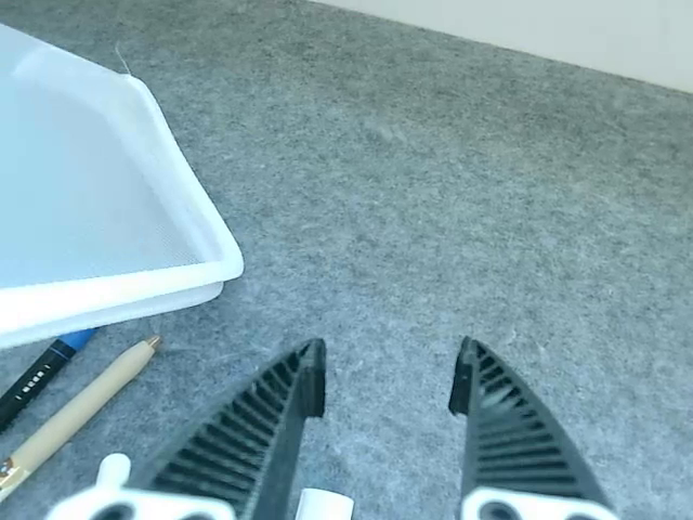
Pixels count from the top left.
Query: Guess how far the beige pen at pixel column 77, row 405 is from the lens. Roughly is fine.
Result: approx. 8 inches
Query: What distance is the surface at column 628, row 273 from the camera at? Roughly is fine.
Result: approx. 10 inches
Query: Give me the depth of the surface at column 446, row 282. Roughly is fine.
Result: approx. 10 inches
Query: Of the two, the surface at column 335, row 245 and the surface at column 501, row 154, which one is farther back?
Result: the surface at column 501, row 154
Query: From where this photo was taken, how far away is the surface at column 172, row 27? Roughly is fine.
Result: approx. 14 inches
Query: How much distance separates the camera from the surface at column 242, row 133? Roughly is fine.
Result: approx. 12 inches
Query: The surface at column 540, row 101 — depth? Roughly is fine.
Result: approx. 13 inches
